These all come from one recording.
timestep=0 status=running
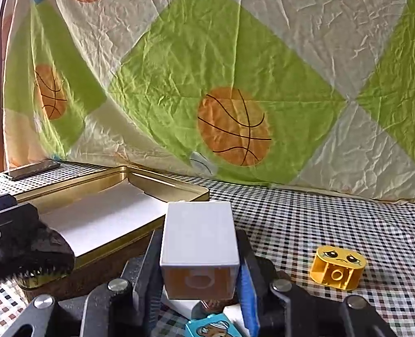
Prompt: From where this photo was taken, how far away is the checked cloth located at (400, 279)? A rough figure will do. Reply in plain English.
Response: Somewhere near 222 millimeters.

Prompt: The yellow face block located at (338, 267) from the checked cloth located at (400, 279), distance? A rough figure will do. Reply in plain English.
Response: Around 106 millimeters, point to point.

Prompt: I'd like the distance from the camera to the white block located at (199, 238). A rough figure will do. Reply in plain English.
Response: It's 101 millimeters away.

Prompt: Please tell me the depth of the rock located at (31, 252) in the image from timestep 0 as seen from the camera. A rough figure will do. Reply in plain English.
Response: The depth is 131 millimeters.

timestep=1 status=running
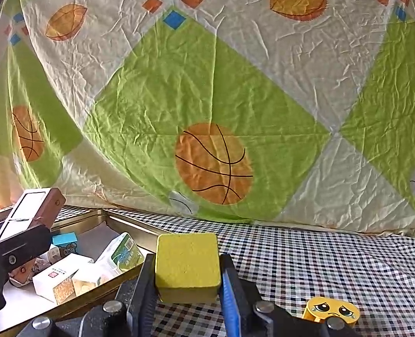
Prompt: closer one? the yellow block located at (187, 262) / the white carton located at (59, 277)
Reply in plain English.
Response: The nearer one is the yellow block.

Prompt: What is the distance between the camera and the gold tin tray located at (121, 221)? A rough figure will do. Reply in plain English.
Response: About 382 millimeters.

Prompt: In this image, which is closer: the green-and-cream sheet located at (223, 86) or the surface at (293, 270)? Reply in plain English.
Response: It's the surface at (293, 270).

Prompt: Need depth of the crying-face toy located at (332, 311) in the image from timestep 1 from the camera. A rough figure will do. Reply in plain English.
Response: The camera is 185 millimeters from the crying-face toy located at (332, 311) in the image from timestep 1.

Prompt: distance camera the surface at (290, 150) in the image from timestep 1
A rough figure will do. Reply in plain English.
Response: That's 438 millimeters.

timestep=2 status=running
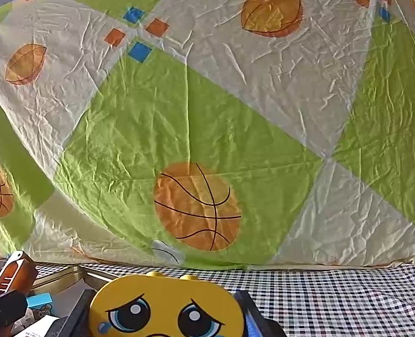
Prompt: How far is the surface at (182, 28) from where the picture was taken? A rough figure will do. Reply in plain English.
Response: Approximately 460 millimeters.

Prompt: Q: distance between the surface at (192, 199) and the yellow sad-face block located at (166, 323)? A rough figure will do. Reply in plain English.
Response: Roughly 369 millimeters in a straight line.

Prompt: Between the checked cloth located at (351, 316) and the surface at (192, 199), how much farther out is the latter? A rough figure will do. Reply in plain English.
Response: Just about 176 millimeters.

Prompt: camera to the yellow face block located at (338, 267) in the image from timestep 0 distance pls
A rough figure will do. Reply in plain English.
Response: The yellow face block located at (338, 267) in the image from timestep 0 sits about 227 millimeters away.

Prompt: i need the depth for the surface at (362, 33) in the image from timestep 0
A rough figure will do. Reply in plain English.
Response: I'd estimate 391 millimeters.

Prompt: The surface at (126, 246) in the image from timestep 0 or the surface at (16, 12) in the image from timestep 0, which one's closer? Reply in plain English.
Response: The surface at (126, 246) in the image from timestep 0 is nearer the lens.

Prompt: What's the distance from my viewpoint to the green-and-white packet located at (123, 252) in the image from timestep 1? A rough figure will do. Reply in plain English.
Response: 254 millimeters.

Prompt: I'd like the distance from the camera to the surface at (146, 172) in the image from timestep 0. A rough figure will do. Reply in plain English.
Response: It's 432 millimeters away.

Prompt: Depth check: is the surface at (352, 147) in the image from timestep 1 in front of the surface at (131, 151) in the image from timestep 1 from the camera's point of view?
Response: yep

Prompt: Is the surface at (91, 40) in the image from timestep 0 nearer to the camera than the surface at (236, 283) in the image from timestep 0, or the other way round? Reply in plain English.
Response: It looks like the surface at (236, 283) in the image from timestep 0 is nearer.

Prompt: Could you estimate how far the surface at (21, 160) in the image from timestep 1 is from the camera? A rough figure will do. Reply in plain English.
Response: 531 millimeters.

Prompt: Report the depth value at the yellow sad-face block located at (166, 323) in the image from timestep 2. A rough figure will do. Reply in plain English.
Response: I'd say 83 millimeters.

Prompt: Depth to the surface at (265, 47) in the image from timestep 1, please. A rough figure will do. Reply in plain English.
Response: That's 419 millimeters.

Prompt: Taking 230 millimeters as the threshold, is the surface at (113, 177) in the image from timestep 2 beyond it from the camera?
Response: yep

